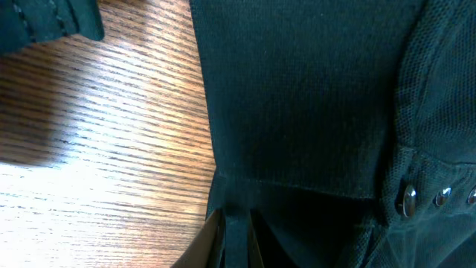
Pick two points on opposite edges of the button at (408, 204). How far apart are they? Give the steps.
Actual span: about 1.0 cm
Endpoints: (407, 217), (410, 185)
Span in pixels = sqrt((410 - 407)^2 + (217 - 185)^2) = 32 px
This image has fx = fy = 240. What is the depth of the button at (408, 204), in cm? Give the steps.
Depth = focal length * actual span / span in pixels = 240 * 1.0 / 32 = 7.5 cm
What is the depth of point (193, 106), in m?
0.09
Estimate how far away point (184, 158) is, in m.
0.10
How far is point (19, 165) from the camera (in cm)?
8.5
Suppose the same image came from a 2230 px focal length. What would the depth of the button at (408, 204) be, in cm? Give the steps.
Depth = focal length * actual span / span in pixels = 2230 * 1.0 / 32 = 69.7 cm
